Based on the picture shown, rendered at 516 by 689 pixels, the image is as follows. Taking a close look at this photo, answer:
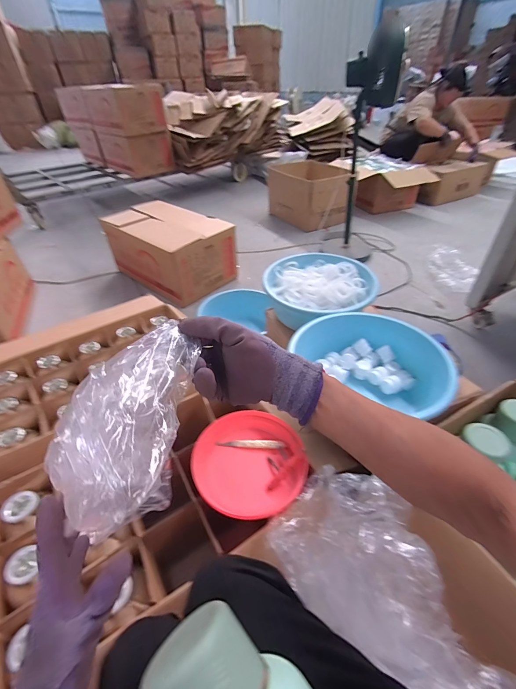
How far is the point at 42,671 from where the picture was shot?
0.753 ft

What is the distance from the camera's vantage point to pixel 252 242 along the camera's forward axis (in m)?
2.229

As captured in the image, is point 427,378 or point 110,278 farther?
point 110,278

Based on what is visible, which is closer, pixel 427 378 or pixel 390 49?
pixel 427 378

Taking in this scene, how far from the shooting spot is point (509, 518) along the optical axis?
0.249 meters

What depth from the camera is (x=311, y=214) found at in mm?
2182

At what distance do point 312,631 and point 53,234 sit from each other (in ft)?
9.363

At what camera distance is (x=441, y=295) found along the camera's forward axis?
163.2cm

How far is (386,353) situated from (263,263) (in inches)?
51.30

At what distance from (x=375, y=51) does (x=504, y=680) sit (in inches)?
73.67

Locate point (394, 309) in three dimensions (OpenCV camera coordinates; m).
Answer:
(0.683, -0.173, 1.558)

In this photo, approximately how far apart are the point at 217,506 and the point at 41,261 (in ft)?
7.003

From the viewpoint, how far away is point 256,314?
1462 mm

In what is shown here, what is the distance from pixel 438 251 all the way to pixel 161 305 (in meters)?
1.689

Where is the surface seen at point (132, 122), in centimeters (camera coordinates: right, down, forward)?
(-92.7, -163.8, 229.2)

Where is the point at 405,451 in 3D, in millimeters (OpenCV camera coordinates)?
(134, 97, 281)

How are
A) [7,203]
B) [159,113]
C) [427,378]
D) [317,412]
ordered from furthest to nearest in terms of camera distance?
[159,113] > [7,203] > [427,378] > [317,412]

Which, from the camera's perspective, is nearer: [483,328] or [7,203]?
[483,328]

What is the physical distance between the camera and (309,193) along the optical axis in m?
2.103

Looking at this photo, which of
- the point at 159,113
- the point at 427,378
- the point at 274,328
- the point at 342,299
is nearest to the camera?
the point at 427,378

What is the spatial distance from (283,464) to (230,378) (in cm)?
41.9

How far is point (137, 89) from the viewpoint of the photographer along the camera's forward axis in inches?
85.67

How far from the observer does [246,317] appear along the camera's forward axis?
4.834ft
